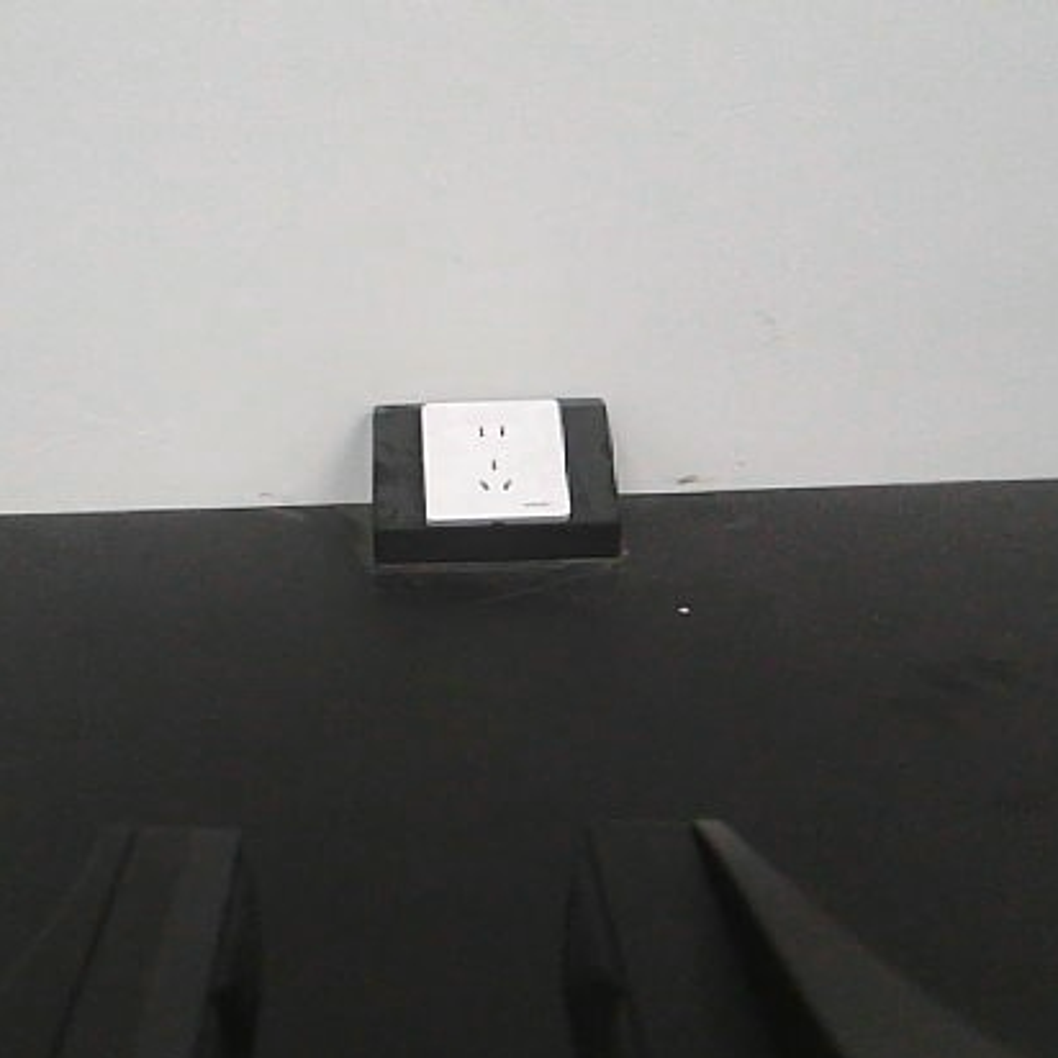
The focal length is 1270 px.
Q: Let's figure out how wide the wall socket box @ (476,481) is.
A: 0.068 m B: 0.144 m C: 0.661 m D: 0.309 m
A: B
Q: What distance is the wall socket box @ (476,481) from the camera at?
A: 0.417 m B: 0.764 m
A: B
